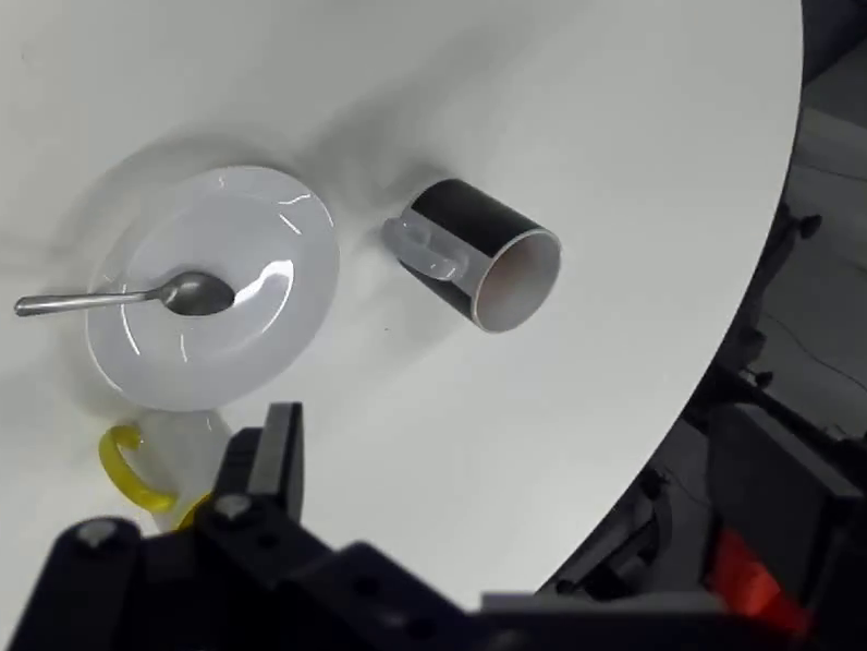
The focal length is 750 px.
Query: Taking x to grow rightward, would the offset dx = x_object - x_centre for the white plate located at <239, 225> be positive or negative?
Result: negative
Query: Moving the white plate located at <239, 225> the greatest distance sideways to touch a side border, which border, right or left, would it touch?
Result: right
